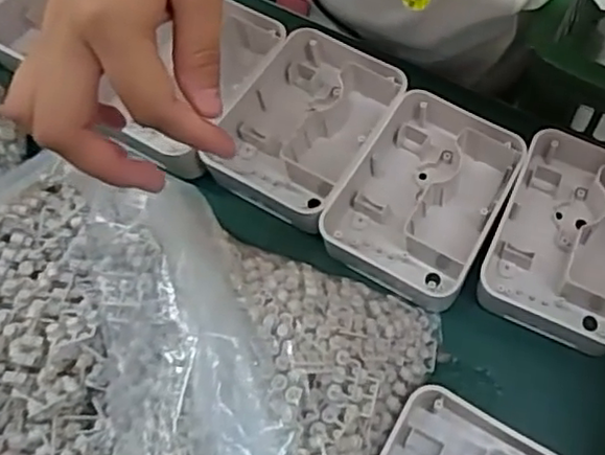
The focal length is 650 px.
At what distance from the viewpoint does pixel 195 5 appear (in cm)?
26.1

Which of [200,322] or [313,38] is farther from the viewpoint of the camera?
[313,38]

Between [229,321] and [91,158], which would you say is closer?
[91,158]

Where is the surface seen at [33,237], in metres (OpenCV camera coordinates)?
(-0.141, 0.001, 0.412)

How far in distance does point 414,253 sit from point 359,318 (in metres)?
0.07

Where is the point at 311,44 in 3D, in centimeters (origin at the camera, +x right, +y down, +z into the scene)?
(0.8, -13.9, 48.7)

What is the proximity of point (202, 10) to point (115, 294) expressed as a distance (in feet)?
0.57

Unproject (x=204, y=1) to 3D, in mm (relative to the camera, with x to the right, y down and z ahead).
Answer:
(-37, -90, 262)

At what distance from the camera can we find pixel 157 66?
0.26 m

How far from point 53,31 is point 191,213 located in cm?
14.8

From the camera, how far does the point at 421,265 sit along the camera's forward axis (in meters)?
0.44

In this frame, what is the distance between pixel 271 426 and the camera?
0.32 m

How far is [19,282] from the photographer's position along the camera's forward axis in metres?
0.41

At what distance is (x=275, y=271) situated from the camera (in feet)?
1.29

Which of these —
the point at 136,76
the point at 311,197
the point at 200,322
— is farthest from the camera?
the point at 311,197

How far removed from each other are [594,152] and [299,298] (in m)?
0.23

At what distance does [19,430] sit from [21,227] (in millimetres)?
104

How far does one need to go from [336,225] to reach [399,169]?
6.0cm

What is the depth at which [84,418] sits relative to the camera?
39.1 cm

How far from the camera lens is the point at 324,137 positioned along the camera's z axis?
48.5cm

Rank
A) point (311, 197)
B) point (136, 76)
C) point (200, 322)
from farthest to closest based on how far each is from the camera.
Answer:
point (311, 197) > point (200, 322) > point (136, 76)

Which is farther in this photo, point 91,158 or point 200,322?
point 200,322

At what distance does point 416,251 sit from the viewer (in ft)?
1.42
